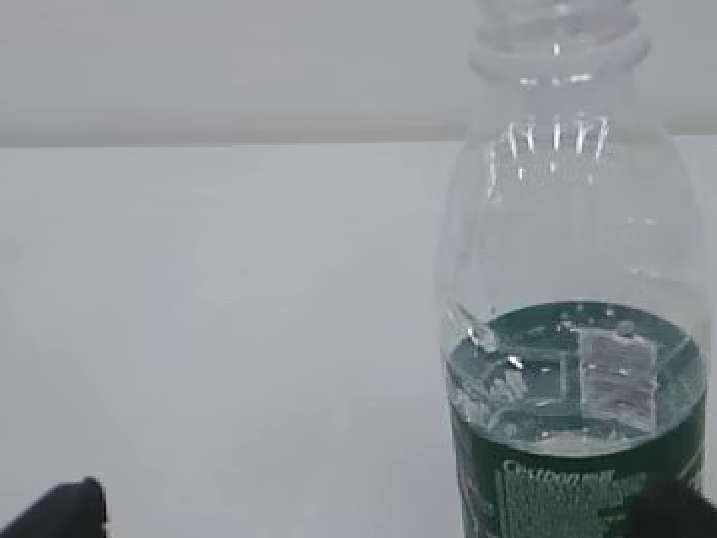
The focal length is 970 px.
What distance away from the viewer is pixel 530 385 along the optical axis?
21.0 centimetres

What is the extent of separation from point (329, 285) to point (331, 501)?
5.04 inches

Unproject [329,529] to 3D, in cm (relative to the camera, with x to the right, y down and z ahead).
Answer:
(-0.9, 8.2, 30.4)

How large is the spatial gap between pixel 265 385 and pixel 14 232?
0.20 meters

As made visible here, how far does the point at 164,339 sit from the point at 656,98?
267mm

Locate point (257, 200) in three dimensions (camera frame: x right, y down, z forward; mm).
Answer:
(-51, -35, 496)

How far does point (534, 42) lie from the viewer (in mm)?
179

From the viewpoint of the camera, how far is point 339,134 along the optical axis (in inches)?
21.41

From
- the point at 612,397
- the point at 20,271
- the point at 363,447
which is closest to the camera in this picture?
the point at 612,397

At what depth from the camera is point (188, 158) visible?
54.9 centimetres

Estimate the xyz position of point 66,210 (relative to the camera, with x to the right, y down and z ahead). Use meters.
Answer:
(-0.152, -0.030, 0.514)

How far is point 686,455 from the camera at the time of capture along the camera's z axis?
217 millimetres

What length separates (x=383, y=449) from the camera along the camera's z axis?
0.33m

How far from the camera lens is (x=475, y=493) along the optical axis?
0.23 metres

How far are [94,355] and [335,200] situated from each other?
14.6 centimetres

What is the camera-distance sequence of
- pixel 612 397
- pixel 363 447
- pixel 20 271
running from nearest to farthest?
pixel 612 397 < pixel 363 447 < pixel 20 271

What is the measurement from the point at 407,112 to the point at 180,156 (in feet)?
0.43

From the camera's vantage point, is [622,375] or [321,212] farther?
[321,212]

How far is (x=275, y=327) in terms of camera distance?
0.40m

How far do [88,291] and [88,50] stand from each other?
0.551 feet

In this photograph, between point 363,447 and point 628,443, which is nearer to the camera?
point 628,443

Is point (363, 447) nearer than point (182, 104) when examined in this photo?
Yes

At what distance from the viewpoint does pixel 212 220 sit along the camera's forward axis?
1.596 ft
